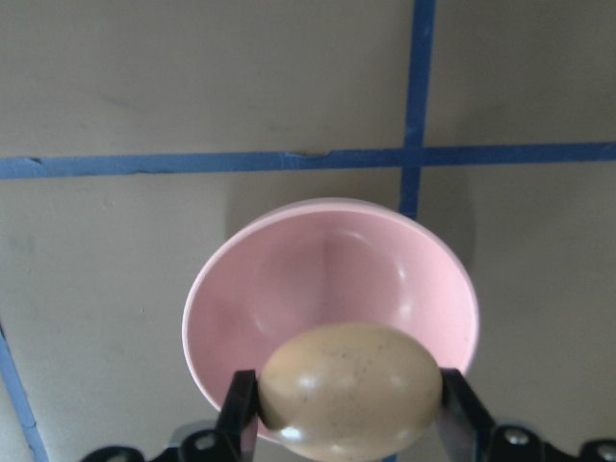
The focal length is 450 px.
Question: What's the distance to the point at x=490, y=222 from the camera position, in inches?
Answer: Somewhere near 9 inches.

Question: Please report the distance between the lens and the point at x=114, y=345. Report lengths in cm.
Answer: Looks like 27 centimetres.

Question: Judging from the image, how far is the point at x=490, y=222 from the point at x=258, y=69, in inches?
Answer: Looks like 6 inches.

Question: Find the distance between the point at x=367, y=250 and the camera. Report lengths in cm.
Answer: It's roughly 23 centimetres from the lens.

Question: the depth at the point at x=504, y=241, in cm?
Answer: It's roughly 25 centimetres from the lens.

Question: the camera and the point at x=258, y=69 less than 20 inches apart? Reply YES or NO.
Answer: YES.

